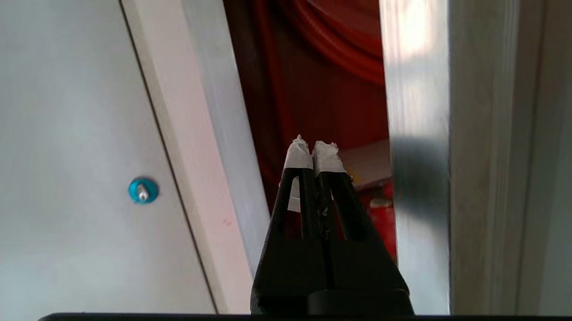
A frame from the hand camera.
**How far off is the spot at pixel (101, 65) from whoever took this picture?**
473 millimeters

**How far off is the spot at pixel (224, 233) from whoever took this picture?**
544 millimeters

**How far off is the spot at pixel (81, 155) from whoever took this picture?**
498 millimeters

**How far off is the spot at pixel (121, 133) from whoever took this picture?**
500 millimeters

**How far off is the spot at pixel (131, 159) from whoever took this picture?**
512 millimeters

